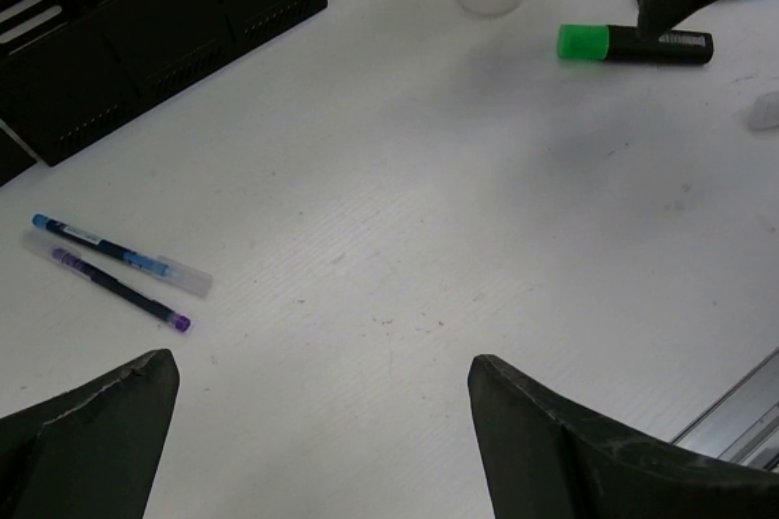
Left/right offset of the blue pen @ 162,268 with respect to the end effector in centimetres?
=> 11.4 cm left
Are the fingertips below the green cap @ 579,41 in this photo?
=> yes
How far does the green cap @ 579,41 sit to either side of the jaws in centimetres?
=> 17.5 cm right
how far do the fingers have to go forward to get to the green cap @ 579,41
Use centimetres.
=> 30.7 cm
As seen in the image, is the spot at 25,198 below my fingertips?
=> no
